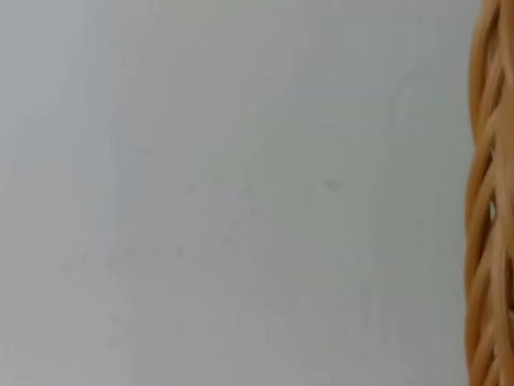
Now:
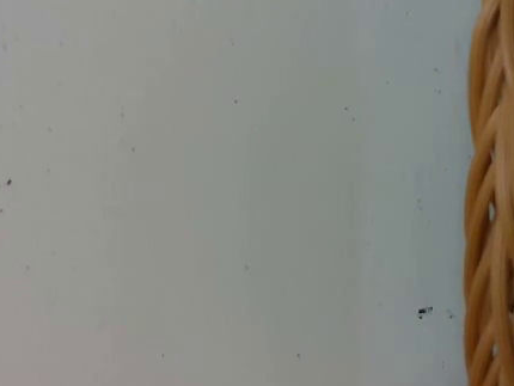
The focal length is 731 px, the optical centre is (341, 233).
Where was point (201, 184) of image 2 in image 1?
out of view
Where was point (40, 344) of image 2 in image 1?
out of view
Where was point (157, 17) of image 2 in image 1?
[270, 282]
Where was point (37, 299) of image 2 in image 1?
out of view
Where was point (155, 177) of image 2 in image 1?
out of view
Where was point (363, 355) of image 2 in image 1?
out of view
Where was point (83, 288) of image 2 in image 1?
out of view
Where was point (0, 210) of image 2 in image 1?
out of view
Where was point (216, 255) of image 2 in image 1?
out of view
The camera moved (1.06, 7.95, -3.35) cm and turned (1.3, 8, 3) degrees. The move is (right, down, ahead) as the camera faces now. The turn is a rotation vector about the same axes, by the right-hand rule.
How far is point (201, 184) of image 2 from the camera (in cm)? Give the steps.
In image 1: out of view, so can't triangulate
Depth by eye: about 21.9 cm
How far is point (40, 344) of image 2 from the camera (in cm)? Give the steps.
In image 1: out of view, so can't triangulate
Depth by eye: about 19.6 cm
